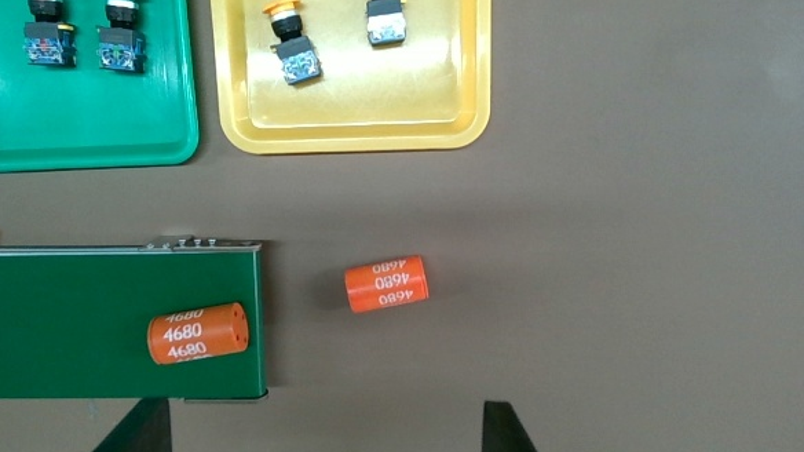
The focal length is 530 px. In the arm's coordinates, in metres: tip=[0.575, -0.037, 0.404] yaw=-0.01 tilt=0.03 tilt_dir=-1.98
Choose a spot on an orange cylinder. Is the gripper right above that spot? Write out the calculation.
Orange cylinder: at (200, 334)
Spot straight below the gripper: (358, 220)
Error right in the image ≈ -0.147 m
Error up in the image ≈ -0.093 m
Image right, in the arm's axes = (cos(yaw), sin(yaw)) = (cos(-0.01), sin(-0.01)) = (1.000, -0.010)
Image up, in the arm's axes = (-sin(yaw), cos(yaw)) = (0.010, 1.000)
Move = error right × image right + error up × image up = -0.147 × (1.000, -0.010) + (-0.093) × (0.010, 1.000) = (-0.148, -0.092) m
Goal = tip + move = (0.575, -0.037) + (-0.148, -0.092) = (0.427, -0.129) m
Length of the move = √((-0.148)² + (-0.092)²) = 0.174 m
Lined up (within 0.02 m)? 0.174 ≥ 0.02, so no
